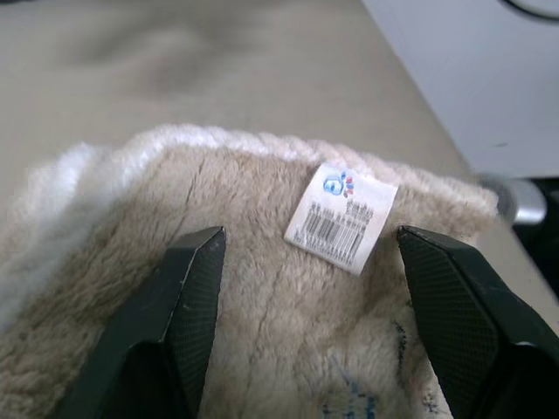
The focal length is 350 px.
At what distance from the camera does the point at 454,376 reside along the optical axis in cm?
7.0

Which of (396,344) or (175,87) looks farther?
(175,87)

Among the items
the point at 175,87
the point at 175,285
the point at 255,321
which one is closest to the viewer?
the point at 175,285

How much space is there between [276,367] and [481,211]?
83 mm

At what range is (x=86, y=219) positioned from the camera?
0.094m

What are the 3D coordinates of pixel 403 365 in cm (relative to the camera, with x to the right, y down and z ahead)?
(3.1, 3.9, 8.6)

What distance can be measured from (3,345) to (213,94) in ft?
0.549

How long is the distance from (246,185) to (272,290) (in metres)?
0.036

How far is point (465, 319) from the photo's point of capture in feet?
0.220

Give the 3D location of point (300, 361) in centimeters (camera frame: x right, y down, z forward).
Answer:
(0.5, 3.9, 8.8)

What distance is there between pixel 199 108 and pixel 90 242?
11.9 cm

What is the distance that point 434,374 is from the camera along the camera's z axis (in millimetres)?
82

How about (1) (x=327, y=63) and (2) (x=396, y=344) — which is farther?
(1) (x=327, y=63)

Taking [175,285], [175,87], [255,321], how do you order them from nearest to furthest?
[175,285] → [255,321] → [175,87]

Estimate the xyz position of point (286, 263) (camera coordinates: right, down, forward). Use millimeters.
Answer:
(2, 16, 104)

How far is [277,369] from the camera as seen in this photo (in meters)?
0.086

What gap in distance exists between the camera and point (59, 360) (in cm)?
6.9

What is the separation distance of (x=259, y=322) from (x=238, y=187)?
4.4 cm

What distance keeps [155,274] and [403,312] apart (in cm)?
6.6

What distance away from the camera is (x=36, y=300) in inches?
3.04

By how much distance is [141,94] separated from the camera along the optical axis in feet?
0.655

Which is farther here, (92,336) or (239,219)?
(239,219)

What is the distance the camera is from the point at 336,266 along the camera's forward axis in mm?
103
